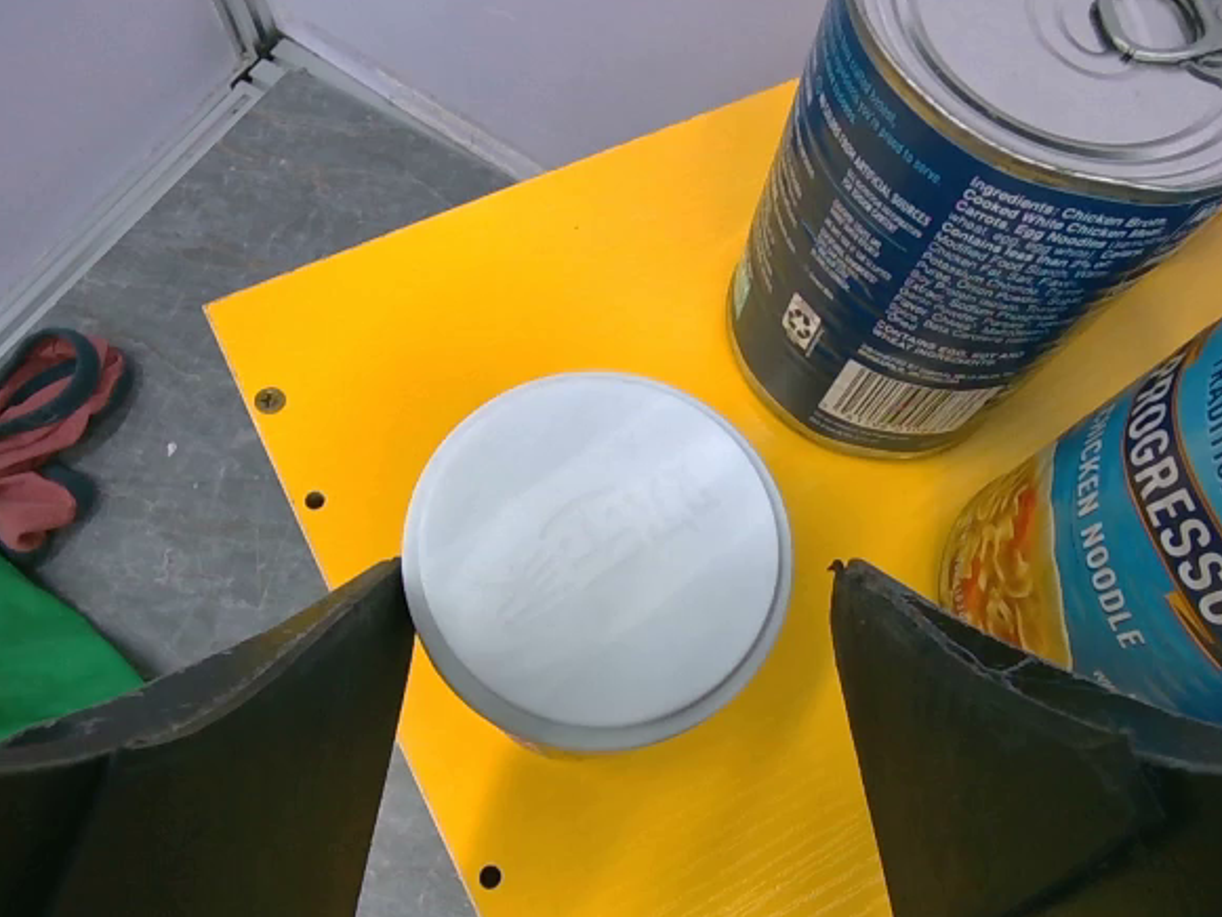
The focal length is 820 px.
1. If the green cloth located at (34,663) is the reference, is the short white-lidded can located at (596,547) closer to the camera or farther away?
closer
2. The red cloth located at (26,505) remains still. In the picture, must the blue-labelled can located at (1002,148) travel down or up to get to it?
down
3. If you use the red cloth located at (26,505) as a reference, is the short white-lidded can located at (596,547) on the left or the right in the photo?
right
